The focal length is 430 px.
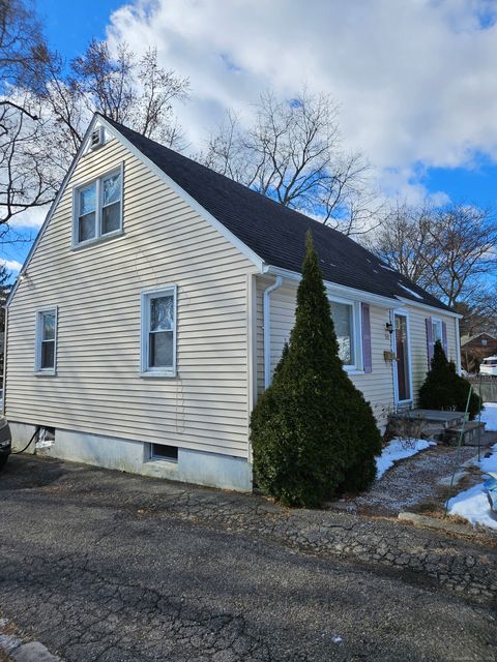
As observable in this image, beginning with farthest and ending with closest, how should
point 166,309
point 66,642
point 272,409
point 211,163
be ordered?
point 211,163
point 166,309
point 272,409
point 66,642

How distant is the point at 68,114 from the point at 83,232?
13.3m

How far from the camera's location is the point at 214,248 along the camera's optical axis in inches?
260

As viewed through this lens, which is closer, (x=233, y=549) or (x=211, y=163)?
(x=233, y=549)

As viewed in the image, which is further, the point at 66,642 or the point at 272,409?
the point at 272,409

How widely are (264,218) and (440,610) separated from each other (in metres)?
7.54

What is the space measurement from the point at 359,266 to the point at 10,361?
354 inches

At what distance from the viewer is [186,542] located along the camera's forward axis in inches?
172

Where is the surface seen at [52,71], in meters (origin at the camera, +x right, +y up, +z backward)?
(-7.78, 10.28, -17.22)

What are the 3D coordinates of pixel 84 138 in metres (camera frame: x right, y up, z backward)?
(-3.58, 4.22, -9.48)

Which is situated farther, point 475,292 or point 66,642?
point 475,292

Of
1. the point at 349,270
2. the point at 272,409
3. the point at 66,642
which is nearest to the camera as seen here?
the point at 66,642

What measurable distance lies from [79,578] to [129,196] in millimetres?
6566

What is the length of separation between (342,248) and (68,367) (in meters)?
7.43

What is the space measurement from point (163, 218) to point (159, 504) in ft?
15.1

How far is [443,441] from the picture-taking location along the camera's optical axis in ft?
28.8

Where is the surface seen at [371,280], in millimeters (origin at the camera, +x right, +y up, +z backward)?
(2693, 1102, -9531)

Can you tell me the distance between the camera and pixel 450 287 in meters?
29.8

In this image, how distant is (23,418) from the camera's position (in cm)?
1052

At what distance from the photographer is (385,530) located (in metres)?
4.39

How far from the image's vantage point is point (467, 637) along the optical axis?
108 inches

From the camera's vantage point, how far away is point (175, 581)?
140 inches

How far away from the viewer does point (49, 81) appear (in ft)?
57.9
